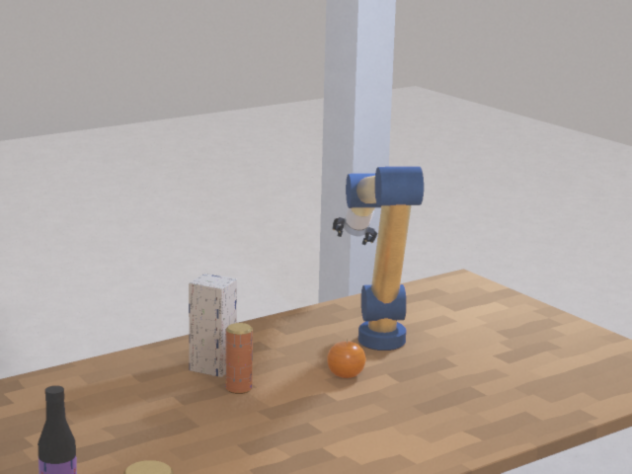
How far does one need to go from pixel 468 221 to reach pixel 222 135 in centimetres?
191.0

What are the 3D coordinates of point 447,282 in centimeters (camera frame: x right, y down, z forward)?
(32.5, 11.3, 333.6)

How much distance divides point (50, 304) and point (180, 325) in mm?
522

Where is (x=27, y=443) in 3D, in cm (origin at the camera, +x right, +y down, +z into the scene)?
(-52.6, 37.7, 246.6)

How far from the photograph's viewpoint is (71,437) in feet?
7.102

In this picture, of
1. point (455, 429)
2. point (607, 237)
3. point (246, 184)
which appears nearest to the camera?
point (455, 429)

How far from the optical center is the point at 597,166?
704.0cm

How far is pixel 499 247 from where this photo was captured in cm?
573.2

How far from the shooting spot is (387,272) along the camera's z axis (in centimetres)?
284.3

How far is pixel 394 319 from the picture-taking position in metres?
2.922

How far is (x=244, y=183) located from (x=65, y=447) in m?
4.467

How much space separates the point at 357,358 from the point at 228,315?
277 mm

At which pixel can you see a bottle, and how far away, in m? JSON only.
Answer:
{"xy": [56, 436], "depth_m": 2.146}

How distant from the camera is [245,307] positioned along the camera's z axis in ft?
16.377

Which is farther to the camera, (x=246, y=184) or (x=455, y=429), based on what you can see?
(x=246, y=184)

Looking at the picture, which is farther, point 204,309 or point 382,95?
point 382,95

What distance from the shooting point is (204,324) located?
2.746 metres

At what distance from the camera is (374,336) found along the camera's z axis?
2.910 metres
